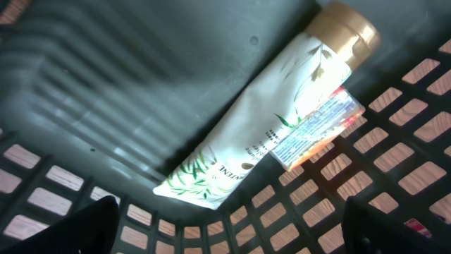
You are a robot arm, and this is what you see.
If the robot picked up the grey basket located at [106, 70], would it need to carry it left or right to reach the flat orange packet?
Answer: Right.
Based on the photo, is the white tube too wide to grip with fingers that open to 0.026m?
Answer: Yes.
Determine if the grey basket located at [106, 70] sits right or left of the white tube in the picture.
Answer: Left.
